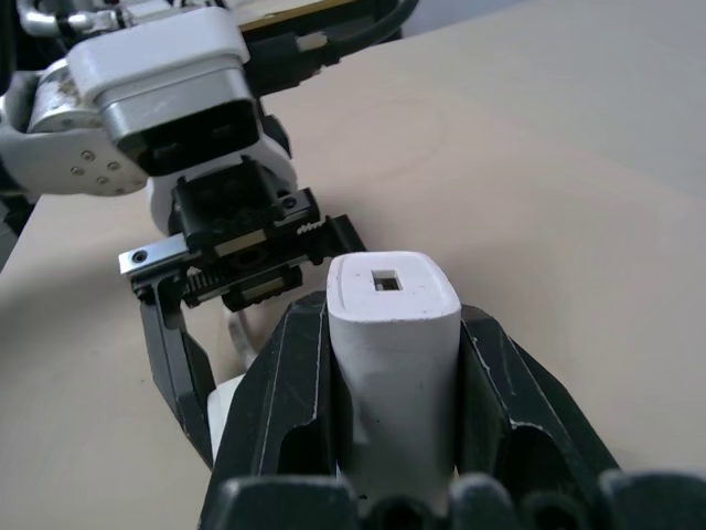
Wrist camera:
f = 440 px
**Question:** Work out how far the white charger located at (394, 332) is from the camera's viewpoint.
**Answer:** approx. 6.7 centimetres

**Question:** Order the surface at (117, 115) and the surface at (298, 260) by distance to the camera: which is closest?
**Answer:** the surface at (117, 115)

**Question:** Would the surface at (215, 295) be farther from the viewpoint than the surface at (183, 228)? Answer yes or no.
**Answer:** yes

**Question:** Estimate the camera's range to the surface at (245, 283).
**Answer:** approx. 18.2 centimetres

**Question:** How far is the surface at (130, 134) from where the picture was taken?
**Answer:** approx. 11.8 centimetres

